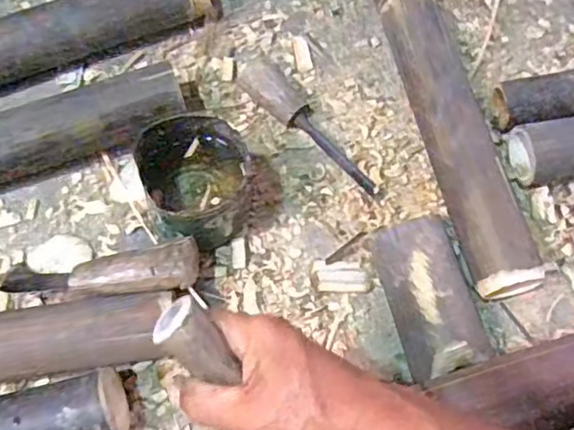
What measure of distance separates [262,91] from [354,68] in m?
0.120

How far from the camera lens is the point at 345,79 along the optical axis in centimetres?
68.9

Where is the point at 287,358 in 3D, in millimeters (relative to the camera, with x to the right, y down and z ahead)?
(0, 83, 347)

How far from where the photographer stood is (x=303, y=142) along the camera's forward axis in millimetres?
655

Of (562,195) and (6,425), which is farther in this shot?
(562,195)

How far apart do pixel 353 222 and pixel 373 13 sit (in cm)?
26.6

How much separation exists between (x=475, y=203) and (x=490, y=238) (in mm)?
36

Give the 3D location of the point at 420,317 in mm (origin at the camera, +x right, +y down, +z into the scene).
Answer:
(122, 94, 550)

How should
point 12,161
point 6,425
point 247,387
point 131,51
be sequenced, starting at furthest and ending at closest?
1. point 131,51
2. point 12,161
3. point 6,425
4. point 247,387

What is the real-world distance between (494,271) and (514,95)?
0.197 meters

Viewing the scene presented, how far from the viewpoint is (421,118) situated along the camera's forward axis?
24.46 inches

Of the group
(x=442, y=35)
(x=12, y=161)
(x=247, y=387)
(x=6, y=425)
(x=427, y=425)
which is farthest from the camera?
(x=442, y=35)

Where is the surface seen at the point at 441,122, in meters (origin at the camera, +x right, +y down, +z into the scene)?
(0.151, -0.090, 0.588)

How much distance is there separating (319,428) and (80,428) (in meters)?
0.265

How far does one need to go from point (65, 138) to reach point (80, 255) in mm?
124

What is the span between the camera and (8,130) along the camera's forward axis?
563 millimetres

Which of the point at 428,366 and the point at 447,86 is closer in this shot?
the point at 428,366

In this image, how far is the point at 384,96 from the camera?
685 mm

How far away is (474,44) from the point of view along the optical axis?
0.707 metres

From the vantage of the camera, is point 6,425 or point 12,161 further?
point 12,161

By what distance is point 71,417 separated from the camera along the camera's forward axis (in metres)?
0.509

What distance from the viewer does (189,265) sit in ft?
1.778

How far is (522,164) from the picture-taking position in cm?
63.2
